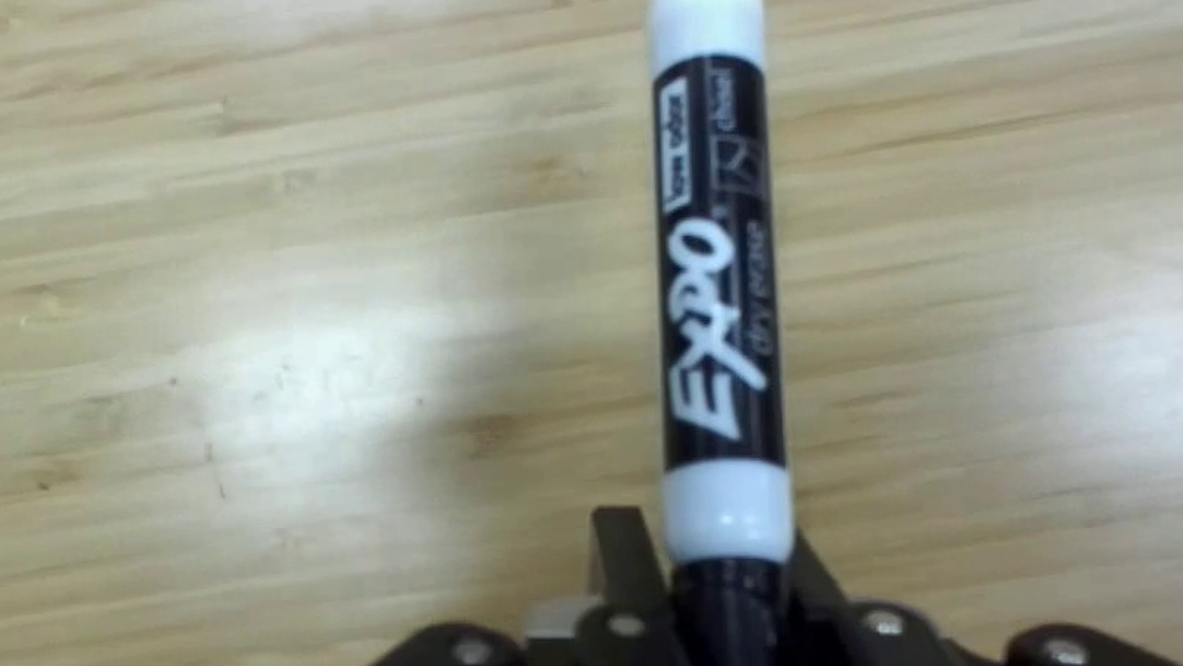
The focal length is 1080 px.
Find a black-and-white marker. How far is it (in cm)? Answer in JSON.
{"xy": [729, 521], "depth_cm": 14.1}
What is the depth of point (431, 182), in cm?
20.7
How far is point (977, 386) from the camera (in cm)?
20.6
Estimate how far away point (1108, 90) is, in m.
0.204
